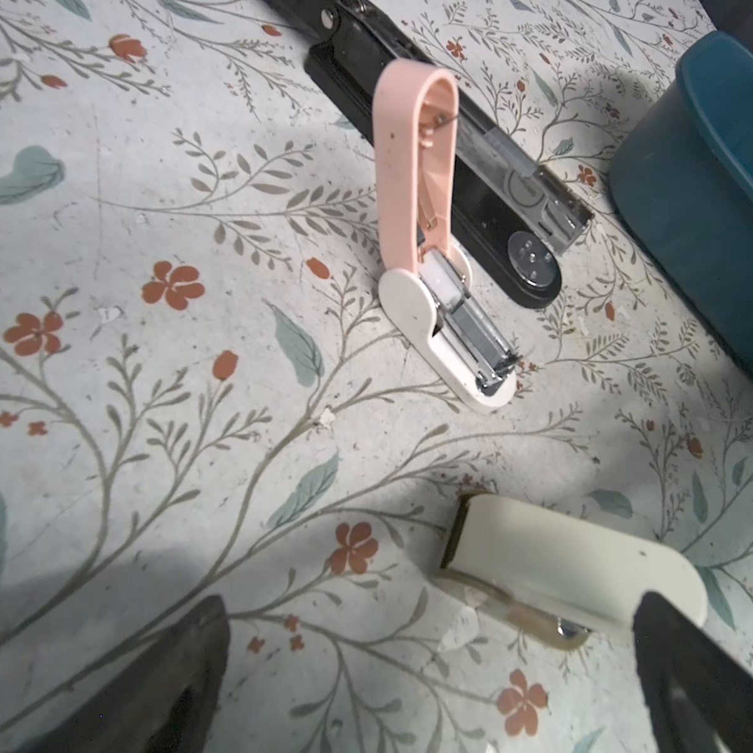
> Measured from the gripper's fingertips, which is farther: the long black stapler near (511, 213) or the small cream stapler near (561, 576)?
The long black stapler.
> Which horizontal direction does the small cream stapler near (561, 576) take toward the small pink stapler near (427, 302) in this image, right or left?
Left.
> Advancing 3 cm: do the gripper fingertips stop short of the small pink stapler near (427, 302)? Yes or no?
Yes.
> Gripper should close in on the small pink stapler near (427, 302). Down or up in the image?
Up.
